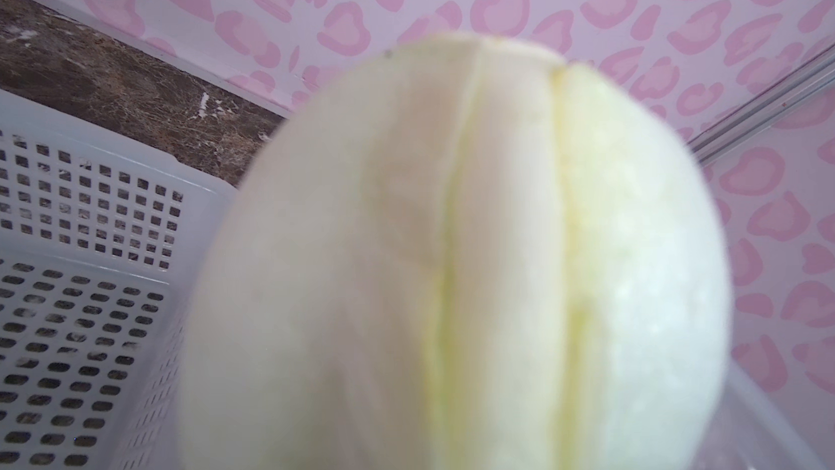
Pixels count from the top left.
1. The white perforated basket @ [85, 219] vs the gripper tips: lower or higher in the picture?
Higher.
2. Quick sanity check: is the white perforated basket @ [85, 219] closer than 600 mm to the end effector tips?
Yes.
